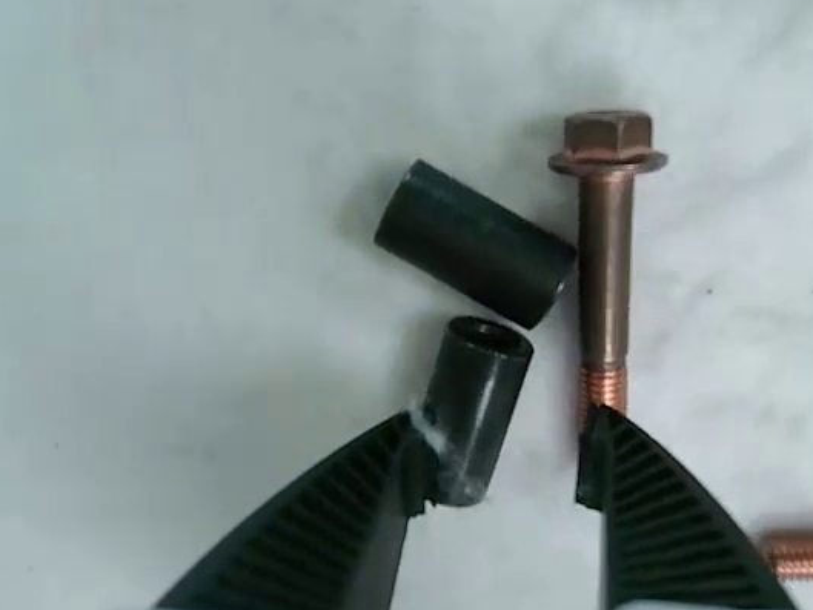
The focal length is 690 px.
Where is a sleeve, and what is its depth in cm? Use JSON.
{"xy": [475, 404], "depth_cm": 13.5}
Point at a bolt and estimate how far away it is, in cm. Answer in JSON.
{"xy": [606, 274], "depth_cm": 13.4}
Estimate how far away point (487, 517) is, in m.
0.164
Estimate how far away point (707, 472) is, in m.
0.156
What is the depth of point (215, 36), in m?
0.133
